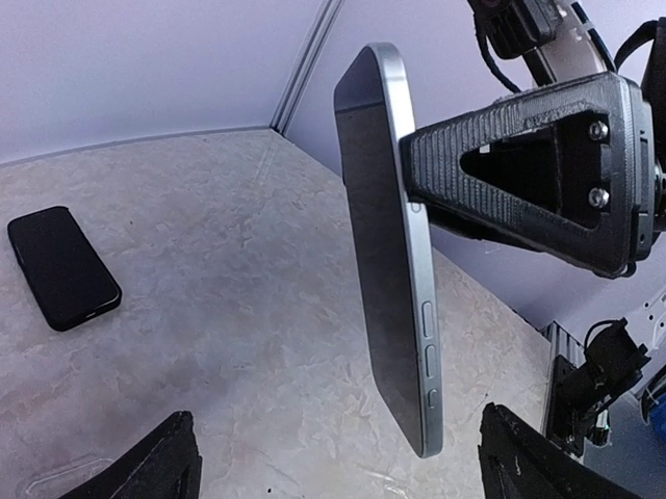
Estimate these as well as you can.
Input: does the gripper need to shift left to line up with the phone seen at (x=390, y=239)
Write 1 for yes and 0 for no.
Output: 0
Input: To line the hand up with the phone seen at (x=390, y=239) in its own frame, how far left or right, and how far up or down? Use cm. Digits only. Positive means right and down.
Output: 2, -4
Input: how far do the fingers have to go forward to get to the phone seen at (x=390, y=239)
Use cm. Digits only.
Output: 4
